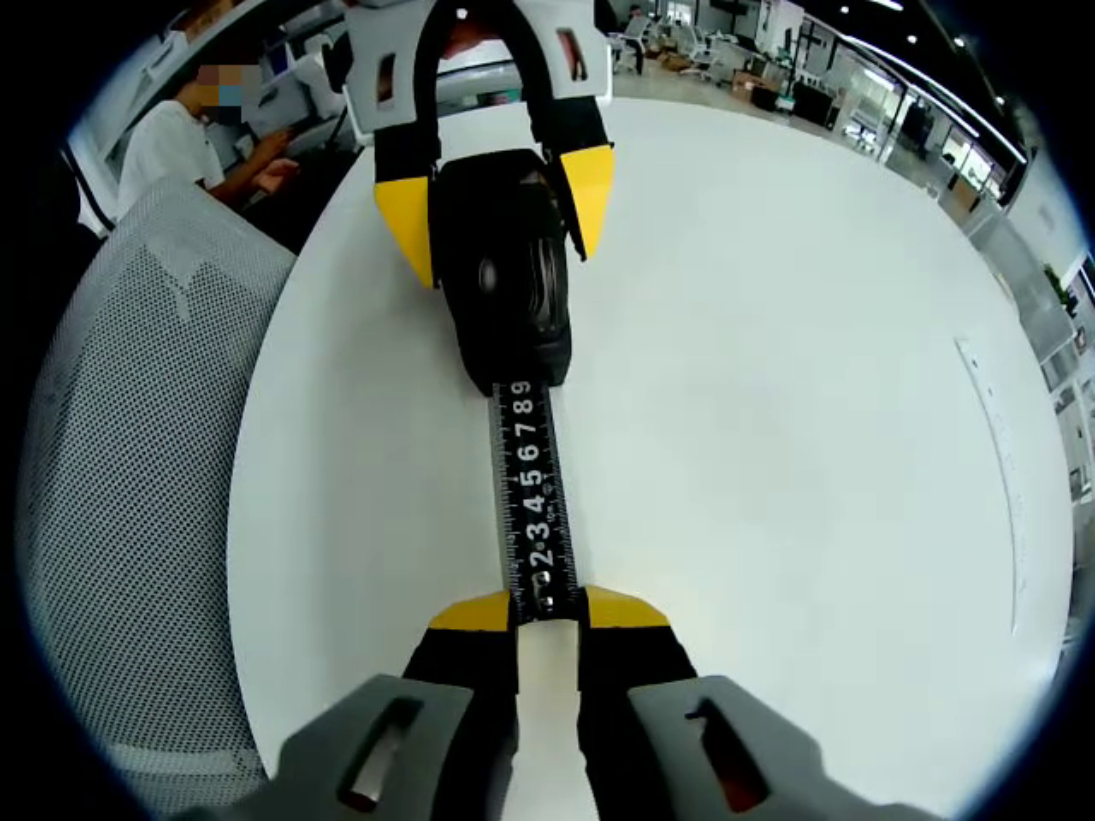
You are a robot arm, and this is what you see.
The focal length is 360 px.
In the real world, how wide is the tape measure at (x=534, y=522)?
approx. 2.4 cm
